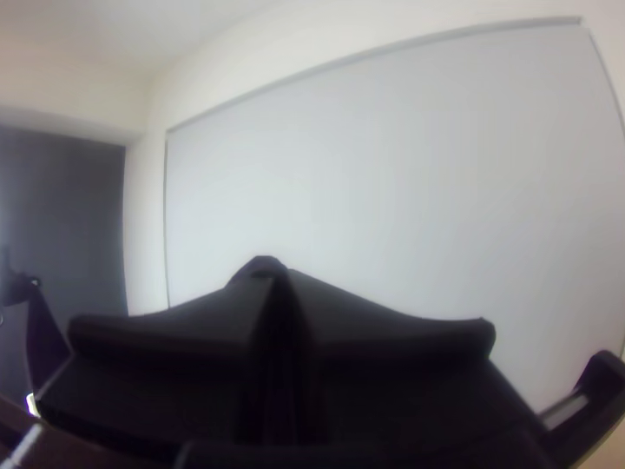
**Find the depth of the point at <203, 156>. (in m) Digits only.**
1.236

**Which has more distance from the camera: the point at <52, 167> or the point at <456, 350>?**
point at <52, 167>

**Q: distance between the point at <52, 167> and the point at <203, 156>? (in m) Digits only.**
1.001

